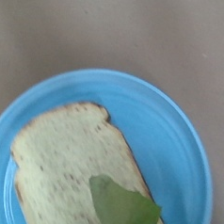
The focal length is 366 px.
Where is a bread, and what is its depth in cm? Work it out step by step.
Pixel: (69, 167)
Opposite edges: (17, 197), (131, 151)
Size in the image = sqrt((131 - 17)^2 + (197 - 151)^2) = 123 px
Actual size: about 9.9 cm
Distance = focal length * actual size / size in the image = 366 * 9.9 / 123 = 29.5 cm
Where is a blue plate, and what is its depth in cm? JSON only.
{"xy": [177, 139], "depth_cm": 28.6}
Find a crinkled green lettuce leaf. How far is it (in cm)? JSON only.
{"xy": [125, 210], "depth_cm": 15.7}
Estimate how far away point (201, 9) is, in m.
0.321
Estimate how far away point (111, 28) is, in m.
0.333
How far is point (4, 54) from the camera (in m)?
0.349
